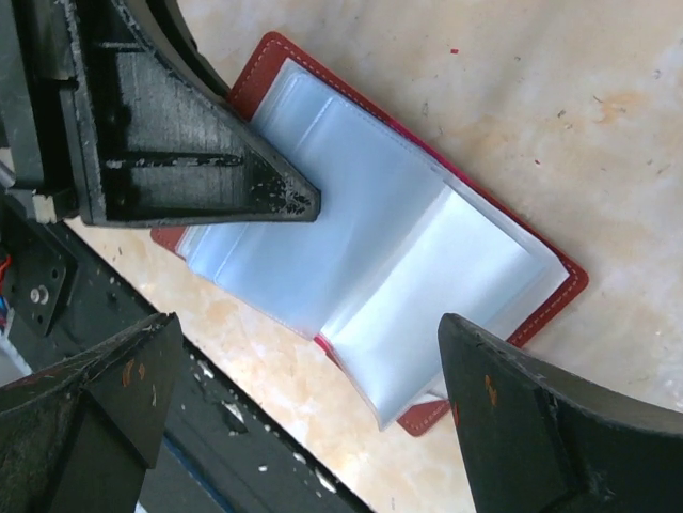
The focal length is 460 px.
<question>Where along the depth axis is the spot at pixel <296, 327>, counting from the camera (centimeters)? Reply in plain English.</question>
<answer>Relative to the camera, the spot at pixel <296, 327> sits at a depth of 20.6 cm.</answer>
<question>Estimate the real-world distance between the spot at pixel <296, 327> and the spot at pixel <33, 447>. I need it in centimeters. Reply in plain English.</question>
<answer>The distance separating the spot at pixel <296, 327> and the spot at pixel <33, 447> is roughly 13.9 cm.</answer>
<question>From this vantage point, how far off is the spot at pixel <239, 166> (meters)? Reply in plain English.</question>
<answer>From where the picture was taken, the spot at pixel <239, 166> is about 0.169 m away.</answer>
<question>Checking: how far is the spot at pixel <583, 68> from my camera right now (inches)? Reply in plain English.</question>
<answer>Measured from the camera, the spot at pixel <583, 68> is 7.0 in away.</answer>
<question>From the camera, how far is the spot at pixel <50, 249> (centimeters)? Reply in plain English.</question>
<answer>The depth of the spot at pixel <50, 249> is 31.7 cm.</answer>
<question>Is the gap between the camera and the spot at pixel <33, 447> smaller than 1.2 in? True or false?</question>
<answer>false</answer>
